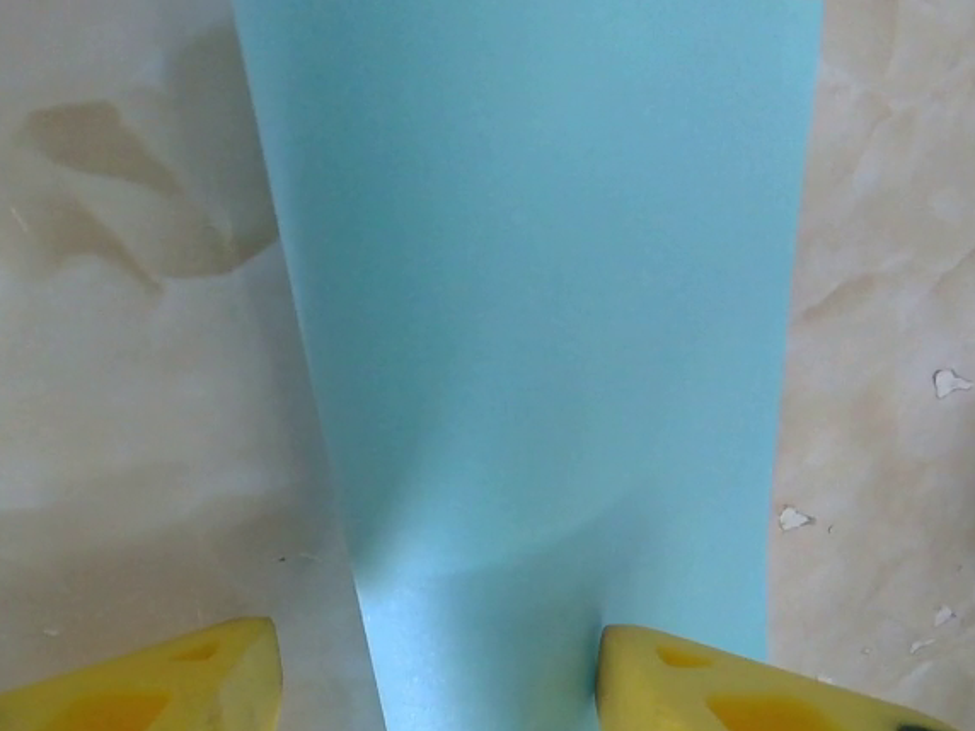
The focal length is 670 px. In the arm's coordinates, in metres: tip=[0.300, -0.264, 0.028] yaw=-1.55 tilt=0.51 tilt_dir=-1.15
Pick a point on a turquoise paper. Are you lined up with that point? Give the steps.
Turquoise paper: pixel (537, 193)
Where the gripper would land: (413, 625)
Error right in the picture ≈ 0.019 m
Error up in the picture ≈ 0.062 m
Picture right, in the arm's axes = (cos(yaw), sin(yaw)) = (cos(-1.55), sin(-1.55)) = (0.021, -1.000)
Picture up, in the arm's axes = (-sin(yaw), cos(yaw)) = (1.000, 0.021)
Move = error right * picture right + error up * picture up = 0.019 * (0.021, -1.000) + 0.062 * (1.000, 0.021) = (0.062, -0.018) m
Goal = tip + move = (0.300, -0.264) + (0.062, -0.018) = (0.362, -0.282) m
Length of the move = sqrt(0.062^2 + (-0.018)^2) = 0.065 m
Lined up (within 0.02 m)? 0.065 >= 0.02, so no
